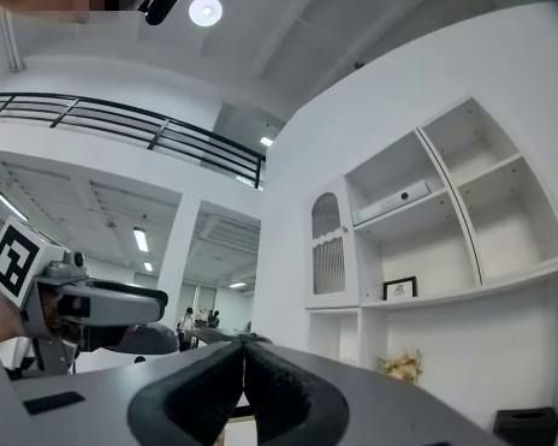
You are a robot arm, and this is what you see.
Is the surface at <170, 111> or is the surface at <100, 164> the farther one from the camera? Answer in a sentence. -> That would be the surface at <170, 111>.
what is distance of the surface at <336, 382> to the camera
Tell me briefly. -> About 0.2 feet from the camera.
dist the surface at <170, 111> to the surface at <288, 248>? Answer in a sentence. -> My estimate is 10.3 feet.
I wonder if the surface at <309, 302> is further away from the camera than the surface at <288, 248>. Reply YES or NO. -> NO.
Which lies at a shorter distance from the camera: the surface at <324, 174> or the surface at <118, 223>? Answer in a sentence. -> That's the surface at <324, 174>.
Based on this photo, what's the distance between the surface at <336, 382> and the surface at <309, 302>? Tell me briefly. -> Roughly 2.7 feet.
